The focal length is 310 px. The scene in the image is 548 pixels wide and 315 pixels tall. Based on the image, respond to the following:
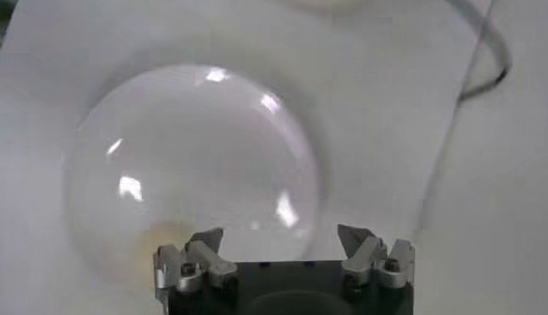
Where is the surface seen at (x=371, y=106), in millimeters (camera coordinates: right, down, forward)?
(139, -72, 449)

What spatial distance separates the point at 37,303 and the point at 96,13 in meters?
0.366

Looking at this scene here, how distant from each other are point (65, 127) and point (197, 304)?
0.351m

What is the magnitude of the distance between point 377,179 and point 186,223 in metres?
0.274

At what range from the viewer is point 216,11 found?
16.13 inches

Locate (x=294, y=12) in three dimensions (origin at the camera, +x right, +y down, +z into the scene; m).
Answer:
(0.028, -0.195, 0.426)

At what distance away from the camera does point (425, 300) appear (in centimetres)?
46.9

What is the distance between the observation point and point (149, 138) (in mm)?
389

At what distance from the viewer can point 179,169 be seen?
39.9cm

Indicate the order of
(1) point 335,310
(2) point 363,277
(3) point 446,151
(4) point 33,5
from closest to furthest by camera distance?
1. (1) point 335,310
2. (2) point 363,277
3. (4) point 33,5
4. (3) point 446,151

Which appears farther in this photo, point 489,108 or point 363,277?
point 489,108

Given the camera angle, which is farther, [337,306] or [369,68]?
[369,68]

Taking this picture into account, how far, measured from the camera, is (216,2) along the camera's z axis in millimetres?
409

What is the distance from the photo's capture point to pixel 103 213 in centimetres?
38.3

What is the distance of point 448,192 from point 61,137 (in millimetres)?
541

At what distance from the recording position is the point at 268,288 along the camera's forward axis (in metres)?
0.139

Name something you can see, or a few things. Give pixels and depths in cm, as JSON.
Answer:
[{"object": "plate", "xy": [196, 148], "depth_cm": 40.1}]

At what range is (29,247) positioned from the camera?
1.240ft
